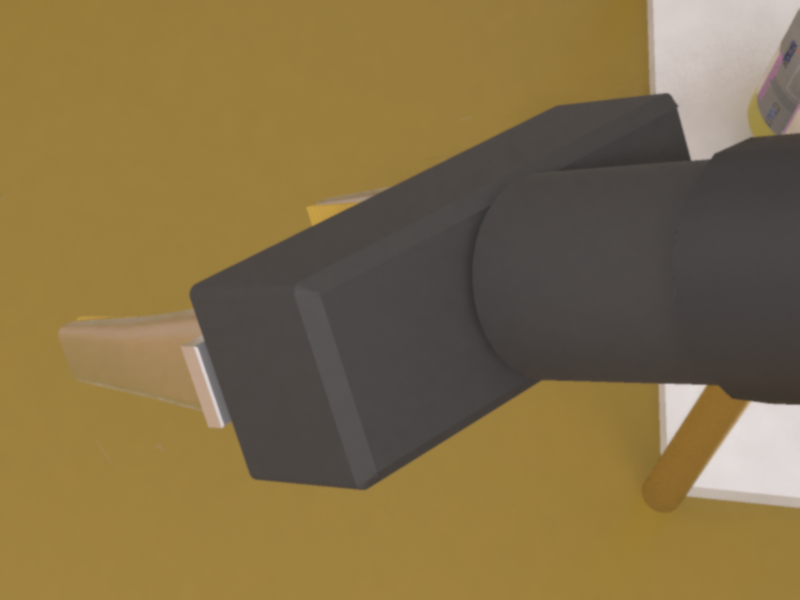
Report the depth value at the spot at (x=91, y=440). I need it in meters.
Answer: 0.849
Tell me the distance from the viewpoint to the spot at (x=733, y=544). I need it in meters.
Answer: 0.872
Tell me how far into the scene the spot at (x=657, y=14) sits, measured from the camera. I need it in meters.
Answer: 1.000
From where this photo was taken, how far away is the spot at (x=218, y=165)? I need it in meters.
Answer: 0.927
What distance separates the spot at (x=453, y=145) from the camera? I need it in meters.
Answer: 0.954
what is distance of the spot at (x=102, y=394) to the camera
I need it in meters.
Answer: 0.860
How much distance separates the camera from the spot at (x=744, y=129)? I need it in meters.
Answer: 0.973
